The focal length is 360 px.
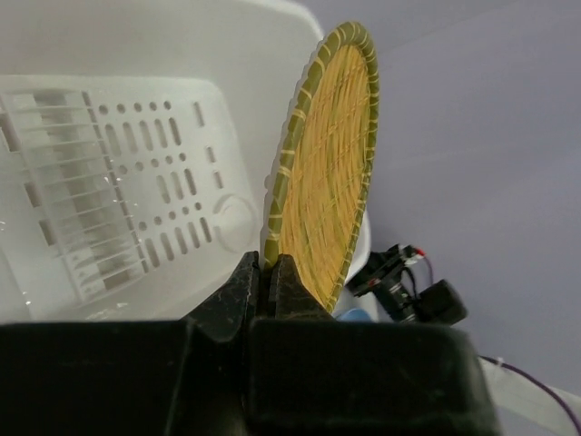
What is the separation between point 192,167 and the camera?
40.3 centimetres

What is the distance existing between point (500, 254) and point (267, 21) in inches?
24.22

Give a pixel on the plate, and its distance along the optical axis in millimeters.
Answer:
(331, 173), 200 millimeters

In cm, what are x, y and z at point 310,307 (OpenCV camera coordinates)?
(0.6, 2.1, 8.8)

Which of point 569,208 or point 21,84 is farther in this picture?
point 569,208

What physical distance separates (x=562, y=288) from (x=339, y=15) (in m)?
0.623

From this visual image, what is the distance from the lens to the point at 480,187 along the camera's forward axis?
69.2cm

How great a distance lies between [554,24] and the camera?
586 mm

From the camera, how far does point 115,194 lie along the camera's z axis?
32.9 centimetres

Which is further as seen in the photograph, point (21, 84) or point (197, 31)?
point (197, 31)

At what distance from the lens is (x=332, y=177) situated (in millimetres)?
203

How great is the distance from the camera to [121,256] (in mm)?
327

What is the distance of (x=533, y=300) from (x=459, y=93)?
42.1 centimetres

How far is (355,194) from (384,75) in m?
0.621

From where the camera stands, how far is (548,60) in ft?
1.964

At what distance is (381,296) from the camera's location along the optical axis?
2.110ft

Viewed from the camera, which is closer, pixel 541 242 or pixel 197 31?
pixel 197 31

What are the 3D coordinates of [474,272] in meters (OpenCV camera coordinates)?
(0.391, 0.104, 0.725)
